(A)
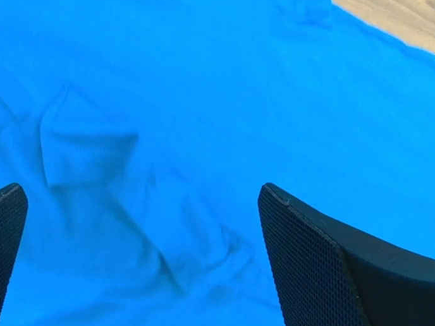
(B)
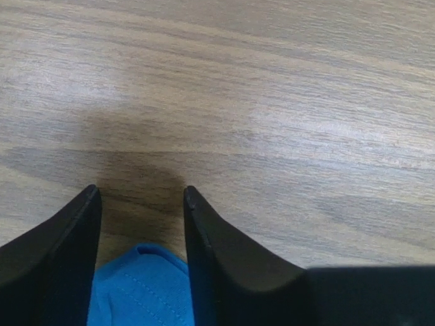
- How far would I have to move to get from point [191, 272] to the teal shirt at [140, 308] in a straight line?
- 5.1 cm.
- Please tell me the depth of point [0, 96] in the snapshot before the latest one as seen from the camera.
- 24.1 cm.
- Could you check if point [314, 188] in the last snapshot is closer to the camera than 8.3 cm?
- Nope.
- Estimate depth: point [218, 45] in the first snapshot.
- 28.6 cm.
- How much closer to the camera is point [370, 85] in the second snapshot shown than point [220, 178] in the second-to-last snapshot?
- 12.6 cm.
